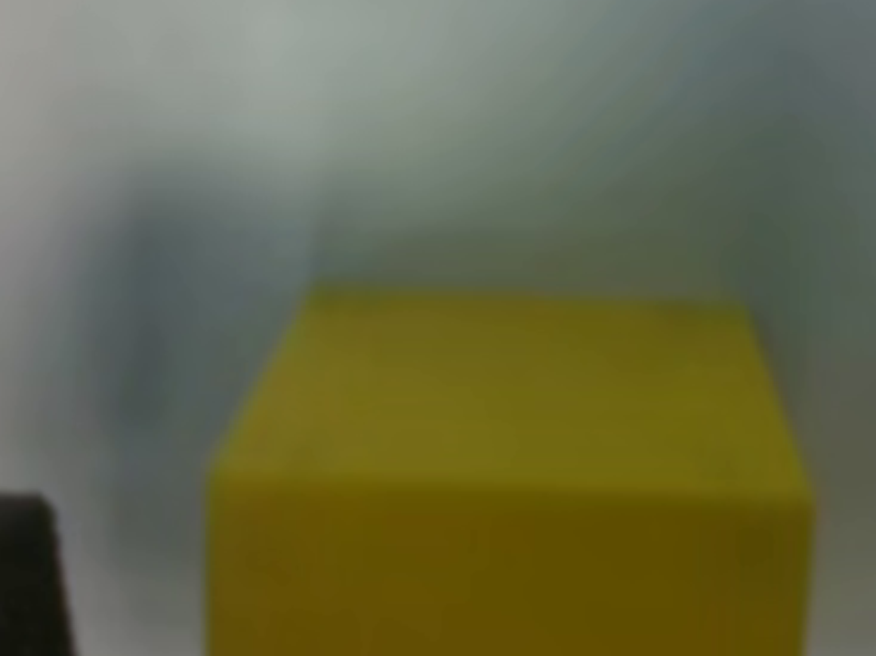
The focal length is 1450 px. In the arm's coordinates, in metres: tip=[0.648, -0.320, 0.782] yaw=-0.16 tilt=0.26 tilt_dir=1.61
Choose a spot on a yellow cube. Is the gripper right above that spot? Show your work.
Yellow cube: at (514, 516)
Where the gripper would land: (569, 544)
Gap right in the image ~ -0.003 m
Gap up in the image ~ 0.014 m
Image right, in the arm's axes = (cos(yaw), sin(yaw)) = (cos(-0.16), sin(-0.16)) = (0.987, -0.159)
Image up, in the arm's axes = (-sin(yaw), cos(yaw)) = (0.159, 0.987)
Move = gap right * image right + gap up * image up = -0.003 * (0.987, -0.159) + 0.014 * (0.159, 0.987) = (-0.001, 0.014) m
Goal = tip + move = (0.648, -0.320) + (-0.001, 0.014) = (0.647, -0.306) m
Length of the move = sqrt((-0.001)**2 + 0.014**2) = 0.014 m
Lined up (within 0.02 m)? 0.014 < 0.02, so yes
